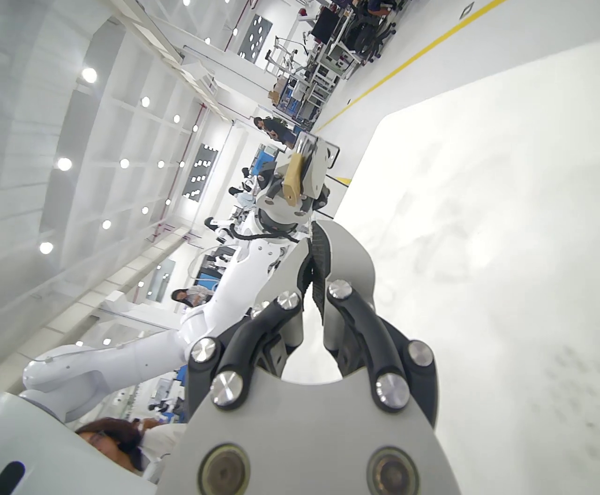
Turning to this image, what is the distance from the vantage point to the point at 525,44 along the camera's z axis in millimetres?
1051

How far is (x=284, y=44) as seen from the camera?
519.9 centimetres

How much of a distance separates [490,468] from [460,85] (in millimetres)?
1987

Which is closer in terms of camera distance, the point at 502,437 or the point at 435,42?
the point at 502,437

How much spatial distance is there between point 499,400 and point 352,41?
526.4 cm

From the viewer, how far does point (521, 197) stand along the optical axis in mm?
208

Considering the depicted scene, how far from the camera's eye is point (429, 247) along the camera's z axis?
296 mm

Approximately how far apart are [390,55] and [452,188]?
3.77m

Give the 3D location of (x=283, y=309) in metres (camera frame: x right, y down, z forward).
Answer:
(-0.008, 0.025, 0.081)

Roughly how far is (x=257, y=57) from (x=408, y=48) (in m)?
4.44

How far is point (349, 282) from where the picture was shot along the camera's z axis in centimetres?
9.3

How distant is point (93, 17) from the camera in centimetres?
257.0

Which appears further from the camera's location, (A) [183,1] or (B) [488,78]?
(A) [183,1]

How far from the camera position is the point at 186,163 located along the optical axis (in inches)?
235.86

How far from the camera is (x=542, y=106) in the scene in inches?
8.36

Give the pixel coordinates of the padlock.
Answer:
[294, 181]

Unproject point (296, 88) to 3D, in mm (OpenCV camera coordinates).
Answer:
(-181, -3540, 5143)

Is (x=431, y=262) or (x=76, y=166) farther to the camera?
(x=76, y=166)
